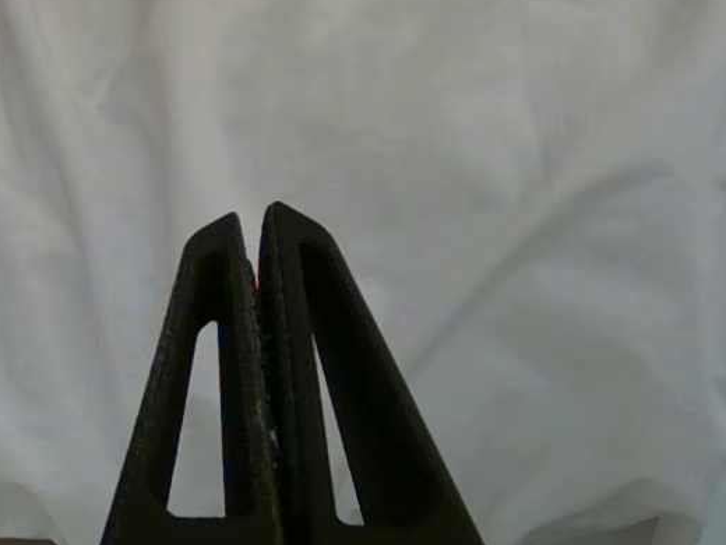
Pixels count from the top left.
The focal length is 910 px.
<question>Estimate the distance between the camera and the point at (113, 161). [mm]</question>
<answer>334 millimeters</answer>
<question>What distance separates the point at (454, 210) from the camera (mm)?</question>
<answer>331 millimeters</answer>
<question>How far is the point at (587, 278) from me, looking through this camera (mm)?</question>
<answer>339 millimeters</answer>
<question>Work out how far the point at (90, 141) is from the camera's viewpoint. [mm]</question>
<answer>335 millimeters</answer>
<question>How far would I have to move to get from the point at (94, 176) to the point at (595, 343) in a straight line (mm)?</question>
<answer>191 millimeters</answer>
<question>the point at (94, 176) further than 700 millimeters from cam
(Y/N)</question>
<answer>N</answer>
